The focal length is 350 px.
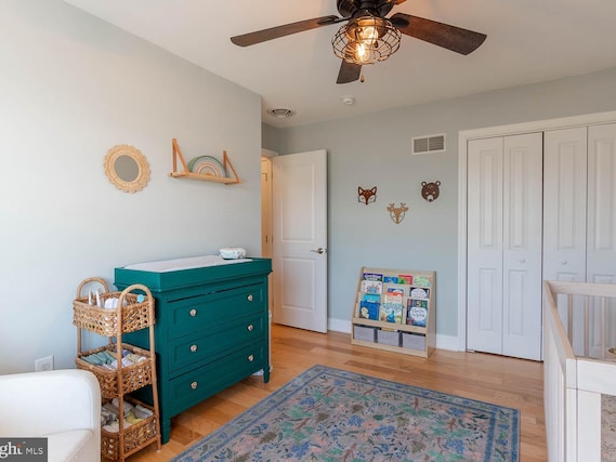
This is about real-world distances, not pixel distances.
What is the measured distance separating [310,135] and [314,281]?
167 centimetres

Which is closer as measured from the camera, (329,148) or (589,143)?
(589,143)

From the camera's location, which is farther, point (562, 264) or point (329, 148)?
point (329, 148)

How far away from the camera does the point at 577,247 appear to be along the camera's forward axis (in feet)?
9.12

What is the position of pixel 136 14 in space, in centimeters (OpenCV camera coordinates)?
(-95, -121, 201)

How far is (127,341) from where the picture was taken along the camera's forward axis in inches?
82.1

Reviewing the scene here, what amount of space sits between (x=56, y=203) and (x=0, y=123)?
1.39ft

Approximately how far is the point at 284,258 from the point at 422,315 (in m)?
1.66

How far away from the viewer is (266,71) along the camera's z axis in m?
2.69

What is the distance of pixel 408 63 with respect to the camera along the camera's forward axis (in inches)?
99.8

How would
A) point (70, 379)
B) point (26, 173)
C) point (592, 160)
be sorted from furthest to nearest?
point (592, 160)
point (26, 173)
point (70, 379)

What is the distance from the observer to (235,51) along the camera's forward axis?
239 centimetres

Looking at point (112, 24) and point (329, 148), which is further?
point (329, 148)

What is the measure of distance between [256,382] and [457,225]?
2224mm

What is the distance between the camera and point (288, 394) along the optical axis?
8.07ft

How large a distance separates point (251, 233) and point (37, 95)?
1.71m

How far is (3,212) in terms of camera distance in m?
1.70

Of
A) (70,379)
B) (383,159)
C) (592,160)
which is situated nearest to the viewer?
(70,379)

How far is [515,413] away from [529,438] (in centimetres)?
26

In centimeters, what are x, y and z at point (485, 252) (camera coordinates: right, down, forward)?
(162, 20, 315)

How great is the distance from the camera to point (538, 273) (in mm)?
2934

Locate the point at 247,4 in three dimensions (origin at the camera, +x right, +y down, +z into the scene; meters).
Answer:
(-0.32, -1.21, 1.90)

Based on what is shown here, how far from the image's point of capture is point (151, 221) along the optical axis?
92.0 inches
